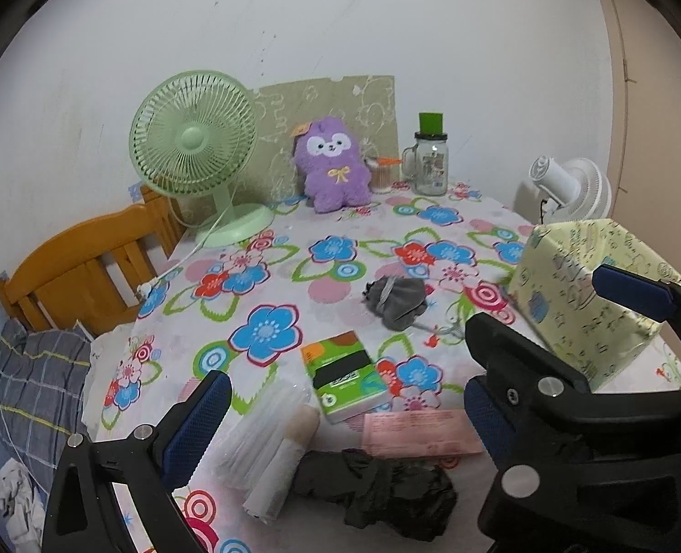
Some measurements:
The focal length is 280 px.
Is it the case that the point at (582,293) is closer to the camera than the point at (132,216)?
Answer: yes
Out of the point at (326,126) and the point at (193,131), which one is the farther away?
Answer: the point at (326,126)
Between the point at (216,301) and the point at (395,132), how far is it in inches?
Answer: 22.3 in
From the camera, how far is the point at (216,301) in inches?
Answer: 13.9 in
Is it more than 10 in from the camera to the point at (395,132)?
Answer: yes
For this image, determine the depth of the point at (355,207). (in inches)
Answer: 22.0 in
